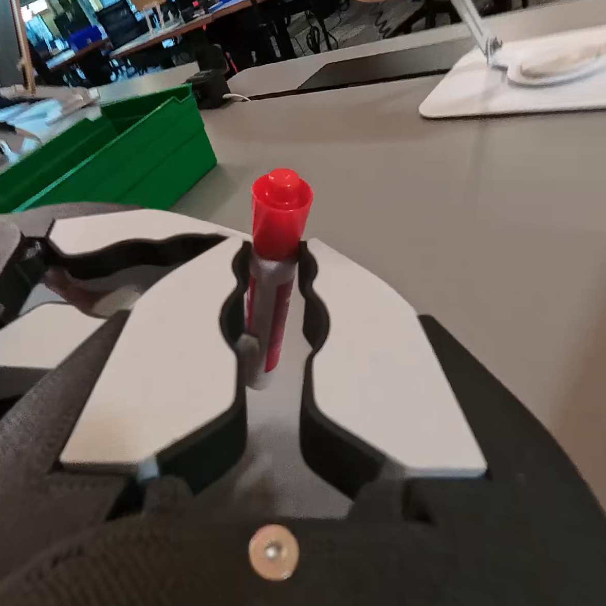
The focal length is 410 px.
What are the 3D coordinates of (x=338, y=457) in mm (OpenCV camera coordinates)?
(6, 26, 75)

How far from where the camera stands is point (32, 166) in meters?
0.514

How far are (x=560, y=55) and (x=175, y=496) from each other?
50.5 cm

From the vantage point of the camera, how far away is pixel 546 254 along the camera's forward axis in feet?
0.844

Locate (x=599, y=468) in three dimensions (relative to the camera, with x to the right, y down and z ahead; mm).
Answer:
(115, 63, 179)

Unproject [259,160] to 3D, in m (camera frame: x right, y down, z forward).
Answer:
(-0.057, -0.178, 0.492)

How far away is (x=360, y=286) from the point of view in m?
0.106

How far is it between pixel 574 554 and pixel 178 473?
5.7 cm

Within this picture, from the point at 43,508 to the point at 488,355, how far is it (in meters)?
0.212

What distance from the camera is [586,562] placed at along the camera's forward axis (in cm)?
6.0

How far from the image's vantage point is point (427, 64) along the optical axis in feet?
1.730

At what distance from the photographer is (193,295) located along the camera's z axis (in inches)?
3.89

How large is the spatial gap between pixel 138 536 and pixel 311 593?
0.86 inches

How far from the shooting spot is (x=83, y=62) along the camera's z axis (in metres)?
3.702

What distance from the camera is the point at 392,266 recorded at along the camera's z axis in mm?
292

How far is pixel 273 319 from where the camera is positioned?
0.160 m
